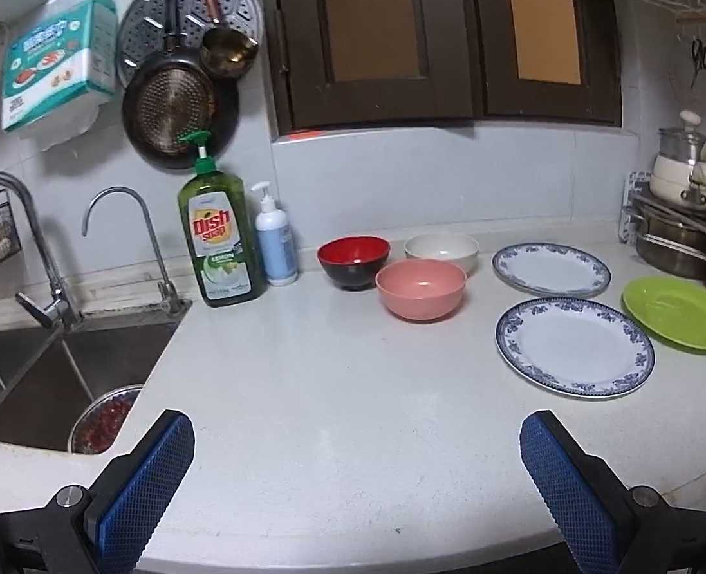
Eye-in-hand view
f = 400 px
[request] Tell me the depth offset from the green plate at (x=680, y=313) to the surface at (x=618, y=11).
A. 103mm
B. 47mm
[reply] A
[request] Quick one: depth of the pump bottle at (x=276, y=243)?
A. 184mm
B. 659mm
C. 97mm
D. 348mm
[reply] B
[request] Can you tell me whether the surface at (x=534, y=462) or the sink at (x=34, y=378) is closer to the camera?
A. the surface at (x=534, y=462)
B. the sink at (x=34, y=378)
[reply] A
[request] What's the distance from my viewpoint to the surface at (x=668, y=125)?
A. 975mm
B. 605mm
C. 1572mm
D. 375mm
[reply] B
[request] Report the depth value at the dish soap bottle at (x=219, y=243).
A. 967mm
B. 1554mm
C. 601mm
D. 2499mm
[reply] C
[request] From where the camera sits, does the surface at (x=42, y=363) lie nearer than the surface at (x=386, y=359)?
A. No
B. Yes
[reply] A
[request] Quick one: the surface at (x=200, y=28) nearer the lens than the surface at (x=500, y=159)?
A. No
B. Yes
[reply] B
